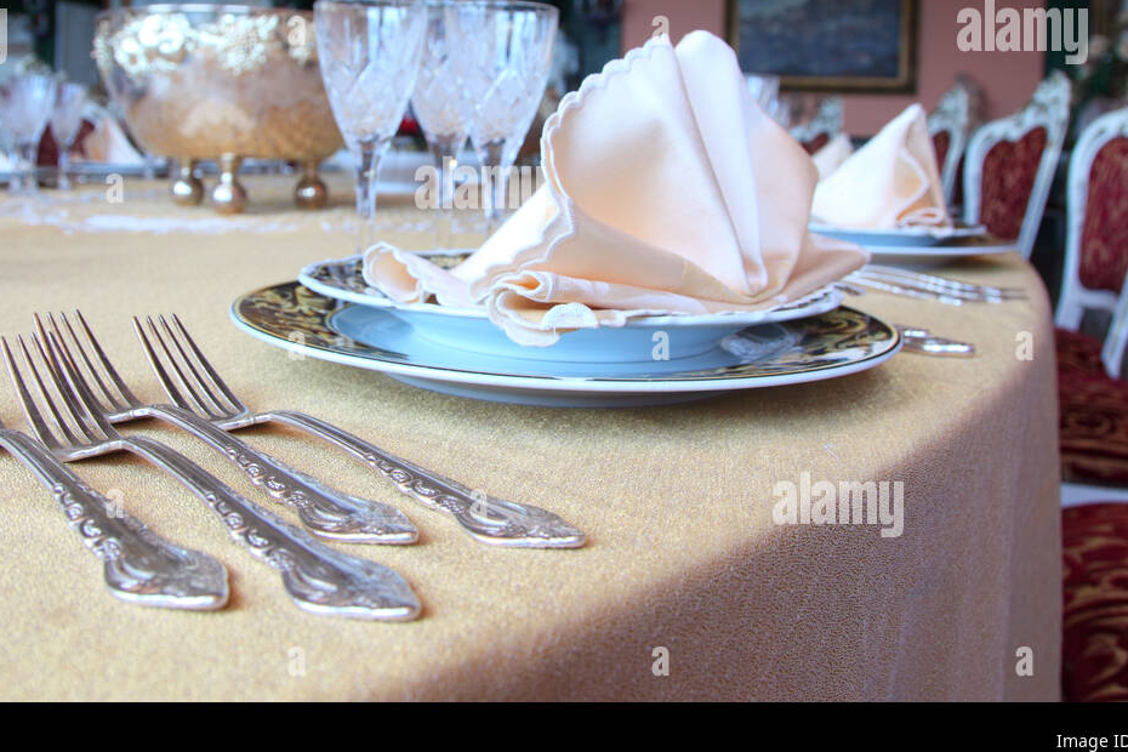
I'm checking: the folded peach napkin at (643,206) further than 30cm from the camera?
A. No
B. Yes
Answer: B
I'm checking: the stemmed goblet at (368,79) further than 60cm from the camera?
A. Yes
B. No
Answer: A
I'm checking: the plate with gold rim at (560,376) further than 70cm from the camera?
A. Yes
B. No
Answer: B
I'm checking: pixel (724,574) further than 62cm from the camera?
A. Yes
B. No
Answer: B
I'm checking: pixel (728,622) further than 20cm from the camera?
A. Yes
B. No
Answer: A
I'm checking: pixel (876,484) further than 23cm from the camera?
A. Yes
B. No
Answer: A
